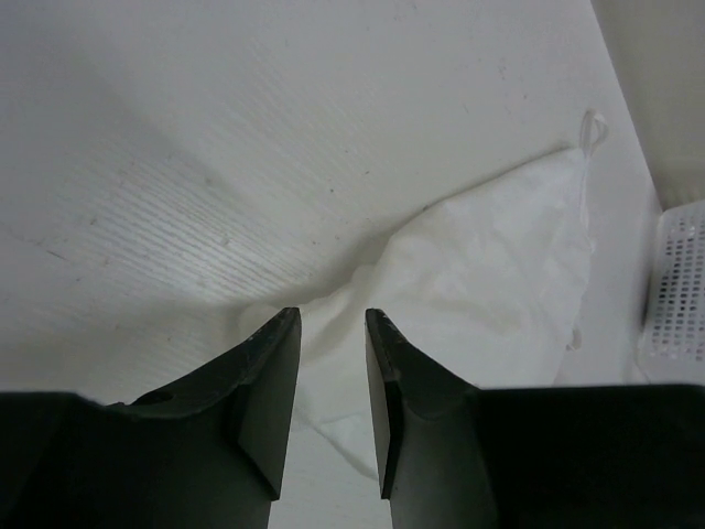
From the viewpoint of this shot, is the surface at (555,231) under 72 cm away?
Yep
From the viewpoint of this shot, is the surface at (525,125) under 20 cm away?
Nope
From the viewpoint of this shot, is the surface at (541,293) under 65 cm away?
Yep
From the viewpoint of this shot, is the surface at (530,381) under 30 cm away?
Nope
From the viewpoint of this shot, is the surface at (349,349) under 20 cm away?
Nope
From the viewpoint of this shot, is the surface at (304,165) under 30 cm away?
Yep
